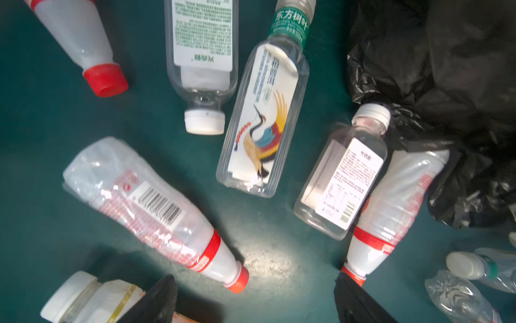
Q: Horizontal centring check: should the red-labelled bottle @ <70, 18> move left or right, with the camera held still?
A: right
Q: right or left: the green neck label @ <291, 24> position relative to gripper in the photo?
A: right
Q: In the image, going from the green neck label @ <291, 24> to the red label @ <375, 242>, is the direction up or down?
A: down
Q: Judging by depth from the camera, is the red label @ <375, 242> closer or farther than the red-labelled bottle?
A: farther
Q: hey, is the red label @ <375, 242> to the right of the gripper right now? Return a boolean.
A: true
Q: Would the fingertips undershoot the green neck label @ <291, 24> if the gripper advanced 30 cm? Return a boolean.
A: false
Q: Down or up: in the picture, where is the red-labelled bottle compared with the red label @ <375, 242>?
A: up
